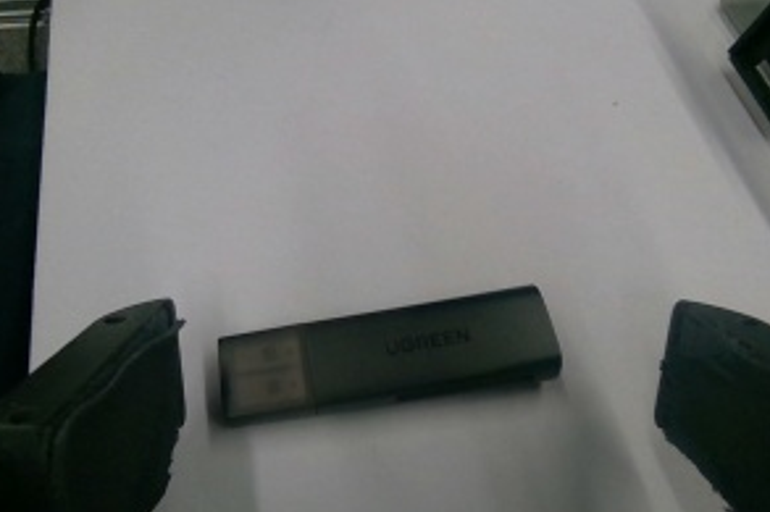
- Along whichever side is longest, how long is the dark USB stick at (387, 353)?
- 62 mm
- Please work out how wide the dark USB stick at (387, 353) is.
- 16 mm
